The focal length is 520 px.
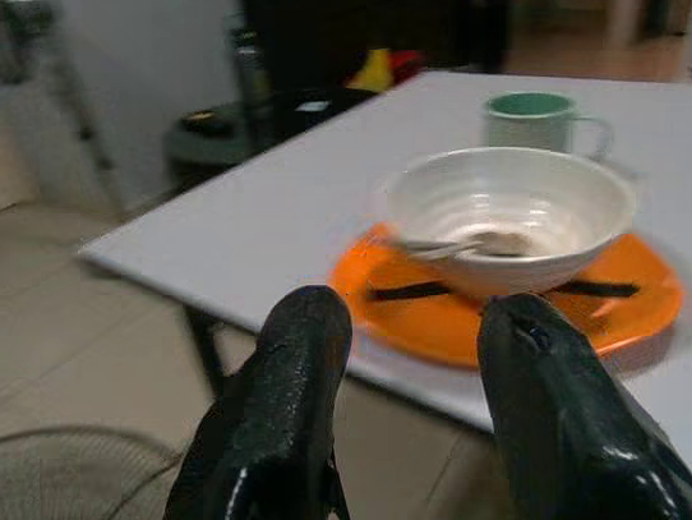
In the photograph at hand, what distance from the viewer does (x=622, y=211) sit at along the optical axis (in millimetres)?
317

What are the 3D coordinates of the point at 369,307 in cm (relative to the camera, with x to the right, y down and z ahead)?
(1.6, 3.2, 34.8)

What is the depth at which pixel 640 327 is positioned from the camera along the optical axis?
0.974 feet

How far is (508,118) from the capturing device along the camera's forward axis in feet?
1.444

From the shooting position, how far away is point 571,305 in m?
0.334

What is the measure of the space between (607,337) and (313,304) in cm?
26.7

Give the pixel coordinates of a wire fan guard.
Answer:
(33, 505)

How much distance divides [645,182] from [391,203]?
0.952 feet

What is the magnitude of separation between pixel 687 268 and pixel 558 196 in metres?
0.106

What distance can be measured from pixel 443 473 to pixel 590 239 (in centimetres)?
76.9

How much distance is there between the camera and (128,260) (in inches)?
19.10

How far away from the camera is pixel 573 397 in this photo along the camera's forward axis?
2.45 inches

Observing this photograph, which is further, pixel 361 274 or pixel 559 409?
pixel 361 274

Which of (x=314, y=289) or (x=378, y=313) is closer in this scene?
(x=314, y=289)

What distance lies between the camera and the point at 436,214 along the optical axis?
0.390 metres

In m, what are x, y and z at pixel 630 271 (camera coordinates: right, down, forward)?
(0.197, 0.008, 0.351)

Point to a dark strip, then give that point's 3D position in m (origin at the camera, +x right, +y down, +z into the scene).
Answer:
(405, 291), at (0.041, 0.022, 0.357)

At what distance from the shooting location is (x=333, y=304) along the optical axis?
8.7cm

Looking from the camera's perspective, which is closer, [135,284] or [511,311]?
[511,311]
